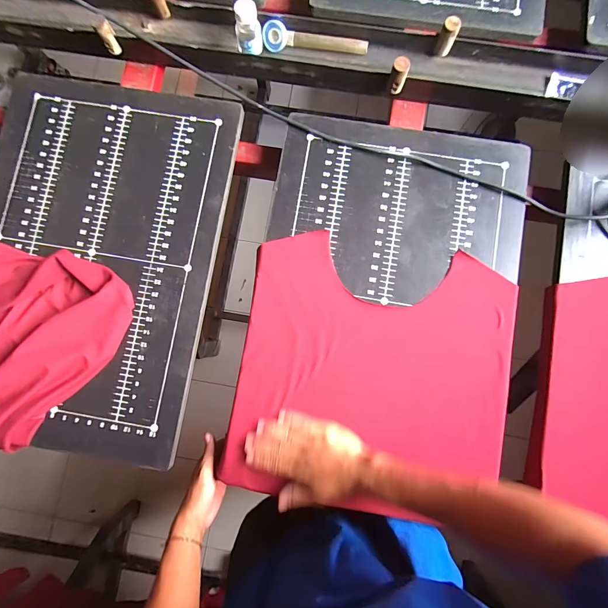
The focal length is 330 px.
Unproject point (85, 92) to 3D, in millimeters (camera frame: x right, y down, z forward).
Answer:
(-375, -363, 554)

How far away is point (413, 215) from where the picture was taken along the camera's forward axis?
0.52 meters

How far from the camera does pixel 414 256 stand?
1.693ft

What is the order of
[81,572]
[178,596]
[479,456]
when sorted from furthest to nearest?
[81,572], [479,456], [178,596]

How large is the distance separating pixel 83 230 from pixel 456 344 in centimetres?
62.4

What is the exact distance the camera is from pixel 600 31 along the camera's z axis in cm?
55.4

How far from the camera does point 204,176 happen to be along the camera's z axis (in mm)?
536

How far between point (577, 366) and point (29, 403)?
0.83 metres

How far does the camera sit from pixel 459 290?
0.51 m

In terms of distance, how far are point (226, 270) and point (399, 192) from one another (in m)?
0.96

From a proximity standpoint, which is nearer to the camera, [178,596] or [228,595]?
[178,596]

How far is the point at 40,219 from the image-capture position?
21.24 inches

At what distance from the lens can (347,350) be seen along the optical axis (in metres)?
0.50

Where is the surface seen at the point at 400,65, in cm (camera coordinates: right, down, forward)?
(14.6, -36.2, 49.1)

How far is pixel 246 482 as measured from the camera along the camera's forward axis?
1.575 feet

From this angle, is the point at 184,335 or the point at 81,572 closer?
the point at 184,335

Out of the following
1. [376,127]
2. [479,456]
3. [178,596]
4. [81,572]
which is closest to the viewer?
[178,596]

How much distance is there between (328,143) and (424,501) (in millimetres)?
531

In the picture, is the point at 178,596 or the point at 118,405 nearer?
the point at 178,596

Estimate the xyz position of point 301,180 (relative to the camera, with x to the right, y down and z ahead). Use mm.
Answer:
(-5, -202, 531)

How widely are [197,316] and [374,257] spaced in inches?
11.64

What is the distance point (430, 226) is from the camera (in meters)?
0.52

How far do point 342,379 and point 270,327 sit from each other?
0.14m
